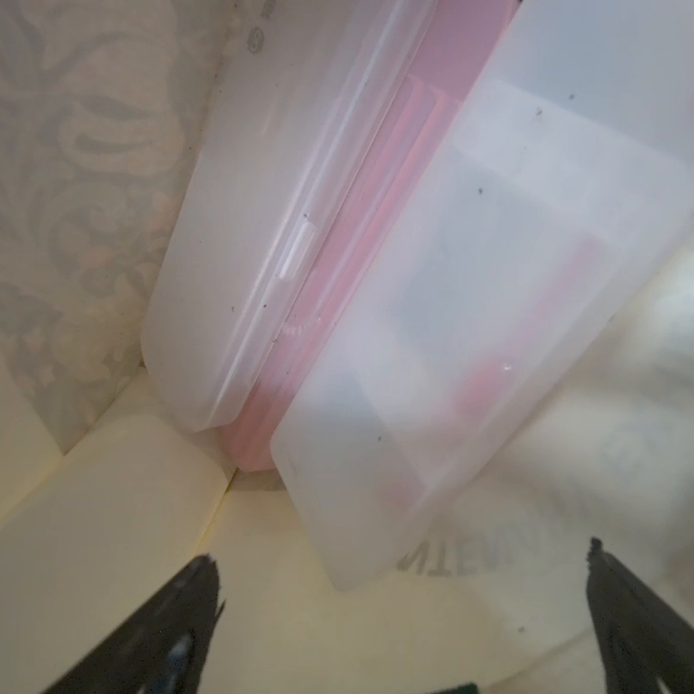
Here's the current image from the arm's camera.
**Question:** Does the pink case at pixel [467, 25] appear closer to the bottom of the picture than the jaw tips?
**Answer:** No.

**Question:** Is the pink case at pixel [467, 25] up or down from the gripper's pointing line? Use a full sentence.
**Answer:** In the tool frame, the vertical direction toward the pink case at pixel [467, 25] is up.

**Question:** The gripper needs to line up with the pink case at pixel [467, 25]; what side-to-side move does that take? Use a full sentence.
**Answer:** The left/right displacement of the pink case at pixel [467, 25] relative to the tool tip is 0.020 metres to the right.

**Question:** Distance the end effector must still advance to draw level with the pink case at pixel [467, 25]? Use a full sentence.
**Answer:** For the fingertips to be even with the pink case at pixel [467, 25], the arm must advance 0.096 metres.

